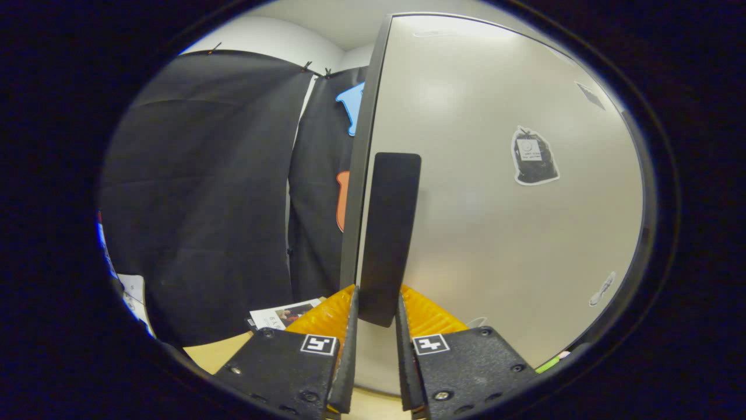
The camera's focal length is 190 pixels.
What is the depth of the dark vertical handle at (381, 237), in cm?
12.7
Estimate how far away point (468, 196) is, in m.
0.135
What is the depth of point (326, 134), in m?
0.701
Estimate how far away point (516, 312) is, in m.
0.121
